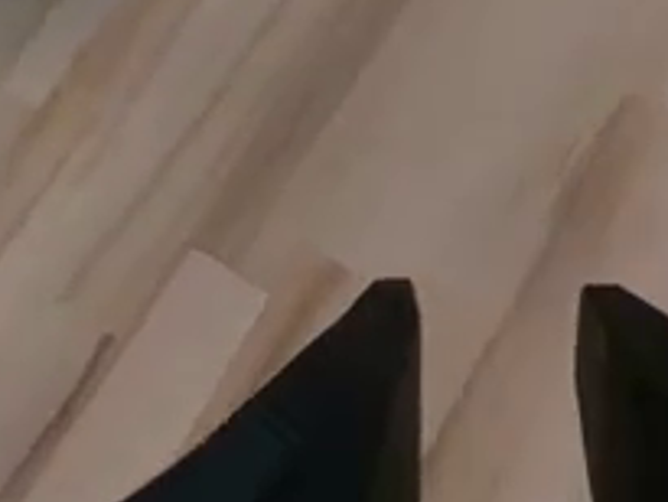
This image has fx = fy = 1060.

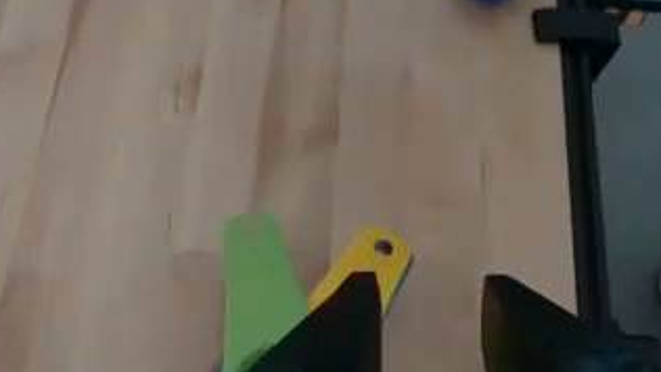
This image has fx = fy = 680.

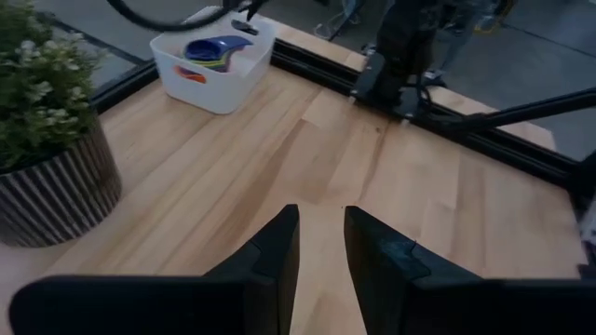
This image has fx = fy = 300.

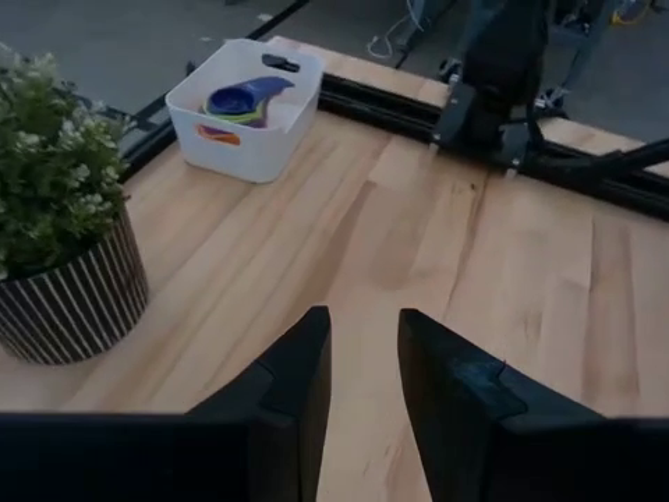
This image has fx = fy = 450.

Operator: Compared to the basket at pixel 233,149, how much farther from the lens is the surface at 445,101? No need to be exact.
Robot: 201 mm
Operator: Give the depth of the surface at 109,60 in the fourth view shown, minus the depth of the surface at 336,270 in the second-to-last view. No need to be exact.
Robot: 1987 mm
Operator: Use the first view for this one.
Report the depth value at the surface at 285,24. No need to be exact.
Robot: 495 mm
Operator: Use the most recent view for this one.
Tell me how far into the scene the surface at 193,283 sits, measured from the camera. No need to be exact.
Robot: 436 mm
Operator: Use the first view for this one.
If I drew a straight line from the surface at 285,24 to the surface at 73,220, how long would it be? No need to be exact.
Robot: 132 mm
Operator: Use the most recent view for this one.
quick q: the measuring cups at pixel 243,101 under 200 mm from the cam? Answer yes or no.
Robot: no
